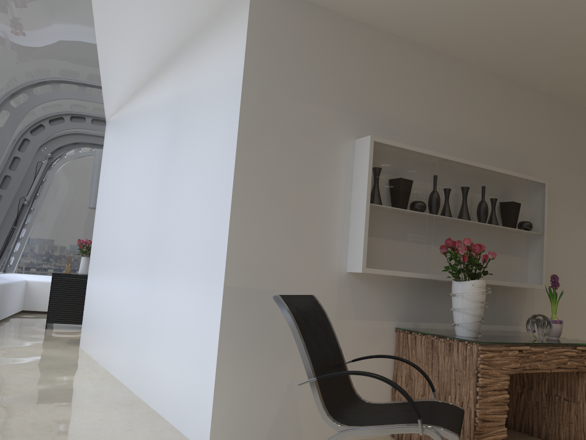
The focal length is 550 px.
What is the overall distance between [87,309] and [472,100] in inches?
197

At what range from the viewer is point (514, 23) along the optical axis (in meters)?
3.75

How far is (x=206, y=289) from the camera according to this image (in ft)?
11.4

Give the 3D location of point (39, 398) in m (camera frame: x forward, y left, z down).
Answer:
(4.16, 1.91, 1.35)

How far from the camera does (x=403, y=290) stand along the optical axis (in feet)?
13.0

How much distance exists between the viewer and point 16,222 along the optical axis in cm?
903

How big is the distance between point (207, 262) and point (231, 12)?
66.9 inches

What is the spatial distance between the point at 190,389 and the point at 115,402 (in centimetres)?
106

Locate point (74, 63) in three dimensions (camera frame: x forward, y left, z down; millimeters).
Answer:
(6175, 2450, -1754)

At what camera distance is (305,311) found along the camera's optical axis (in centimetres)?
290

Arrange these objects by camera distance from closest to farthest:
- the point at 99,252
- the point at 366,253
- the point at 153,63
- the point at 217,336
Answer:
the point at 217,336 → the point at 366,253 → the point at 153,63 → the point at 99,252

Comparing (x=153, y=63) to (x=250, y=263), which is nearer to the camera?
(x=250, y=263)

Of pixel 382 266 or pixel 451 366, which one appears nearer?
pixel 451 366

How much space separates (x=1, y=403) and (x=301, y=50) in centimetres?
326

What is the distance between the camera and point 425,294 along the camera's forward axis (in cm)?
407

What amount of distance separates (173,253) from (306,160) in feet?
4.27

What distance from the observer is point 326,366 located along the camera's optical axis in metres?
2.81

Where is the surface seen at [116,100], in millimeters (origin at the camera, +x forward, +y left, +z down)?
(6242, 2002, -1361)

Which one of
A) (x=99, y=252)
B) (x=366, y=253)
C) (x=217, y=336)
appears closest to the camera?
(x=217, y=336)

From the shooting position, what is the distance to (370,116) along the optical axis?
3.89 metres

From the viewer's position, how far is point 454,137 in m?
4.31

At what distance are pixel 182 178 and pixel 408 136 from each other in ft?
5.68

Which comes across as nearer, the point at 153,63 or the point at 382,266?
the point at 382,266
